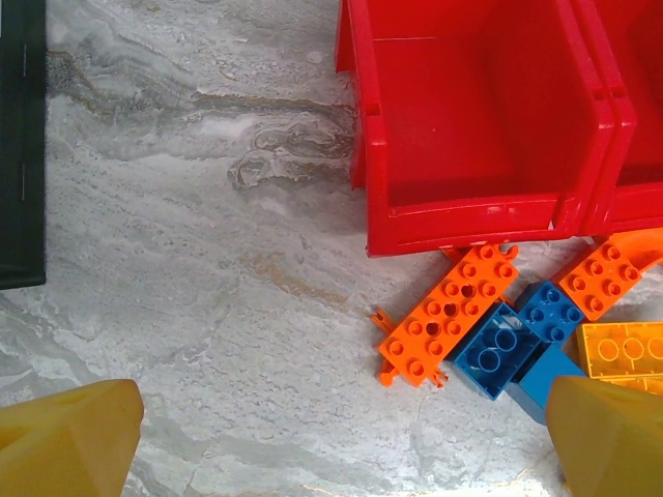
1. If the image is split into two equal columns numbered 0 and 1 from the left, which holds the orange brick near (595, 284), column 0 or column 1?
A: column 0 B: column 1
B
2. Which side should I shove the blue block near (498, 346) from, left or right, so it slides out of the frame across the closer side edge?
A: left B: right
A
